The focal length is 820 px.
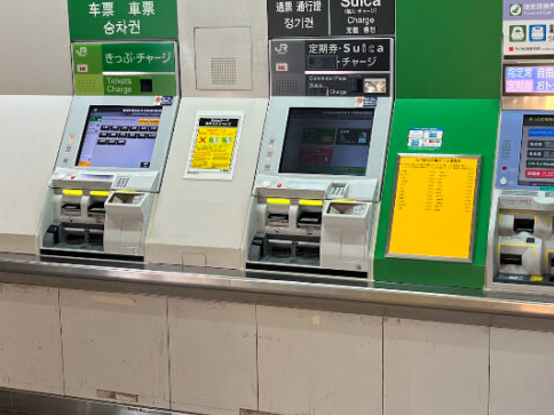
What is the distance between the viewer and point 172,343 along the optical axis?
12.6 feet

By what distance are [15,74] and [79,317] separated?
1.35m

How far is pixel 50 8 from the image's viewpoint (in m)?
4.21

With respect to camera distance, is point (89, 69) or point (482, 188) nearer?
point (482, 188)

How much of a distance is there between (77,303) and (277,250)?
3.32ft

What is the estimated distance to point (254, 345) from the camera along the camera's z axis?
368 centimetres

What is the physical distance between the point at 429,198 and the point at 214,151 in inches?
41.5

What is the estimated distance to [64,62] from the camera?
424cm

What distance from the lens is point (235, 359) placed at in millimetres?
3728

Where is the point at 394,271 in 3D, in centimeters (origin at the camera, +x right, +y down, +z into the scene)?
(49, 27, 343)

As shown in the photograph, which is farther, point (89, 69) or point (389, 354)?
point (89, 69)

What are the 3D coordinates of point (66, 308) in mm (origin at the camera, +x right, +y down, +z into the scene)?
(-1009, 483, 3994)

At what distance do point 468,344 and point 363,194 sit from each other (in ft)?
2.49

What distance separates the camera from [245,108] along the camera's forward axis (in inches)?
155

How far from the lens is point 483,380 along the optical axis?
333 centimetres

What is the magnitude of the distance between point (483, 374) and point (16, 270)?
7.28 ft

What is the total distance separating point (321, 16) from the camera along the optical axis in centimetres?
374

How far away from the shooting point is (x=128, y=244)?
387cm

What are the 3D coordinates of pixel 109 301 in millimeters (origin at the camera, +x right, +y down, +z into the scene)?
(-787, 440, 3899)

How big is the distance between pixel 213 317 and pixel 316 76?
3.95 ft
